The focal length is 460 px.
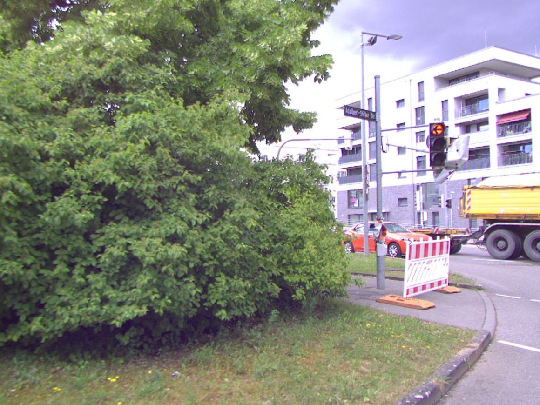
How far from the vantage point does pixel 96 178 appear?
4.62m

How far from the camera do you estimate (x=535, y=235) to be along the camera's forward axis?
1733 centimetres

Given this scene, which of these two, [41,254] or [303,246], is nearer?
[41,254]

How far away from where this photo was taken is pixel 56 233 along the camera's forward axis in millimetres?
4367

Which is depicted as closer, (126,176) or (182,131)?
(126,176)

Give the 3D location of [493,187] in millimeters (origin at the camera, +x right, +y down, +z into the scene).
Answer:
(8174, -501, 18556)

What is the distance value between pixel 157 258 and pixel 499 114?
53403 millimetres

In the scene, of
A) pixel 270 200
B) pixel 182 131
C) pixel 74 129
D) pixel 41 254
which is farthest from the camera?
pixel 270 200

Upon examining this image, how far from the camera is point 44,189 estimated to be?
5353mm

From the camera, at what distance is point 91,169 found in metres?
4.59

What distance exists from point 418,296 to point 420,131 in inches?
2109

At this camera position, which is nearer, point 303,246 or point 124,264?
point 124,264

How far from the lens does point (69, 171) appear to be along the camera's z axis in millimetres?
4404

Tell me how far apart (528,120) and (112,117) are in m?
54.1

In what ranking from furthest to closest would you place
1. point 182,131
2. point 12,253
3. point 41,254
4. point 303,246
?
1. point 303,246
2. point 182,131
3. point 41,254
4. point 12,253

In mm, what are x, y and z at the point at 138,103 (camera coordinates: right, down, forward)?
(-1533, -1115, 5241)

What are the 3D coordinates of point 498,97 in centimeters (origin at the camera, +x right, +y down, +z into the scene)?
(2289, -1024, 5116)

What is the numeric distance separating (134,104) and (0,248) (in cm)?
220

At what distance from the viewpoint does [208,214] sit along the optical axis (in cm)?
542

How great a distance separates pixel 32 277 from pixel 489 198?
1795 centimetres

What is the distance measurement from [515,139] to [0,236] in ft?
182

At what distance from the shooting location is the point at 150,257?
13.8 feet

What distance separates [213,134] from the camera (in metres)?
5.47
